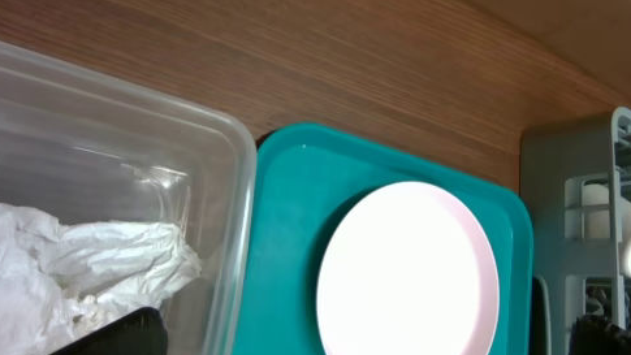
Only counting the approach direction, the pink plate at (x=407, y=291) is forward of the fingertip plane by twenty-two centimetres.
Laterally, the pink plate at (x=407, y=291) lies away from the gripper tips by three centimetres to the right.
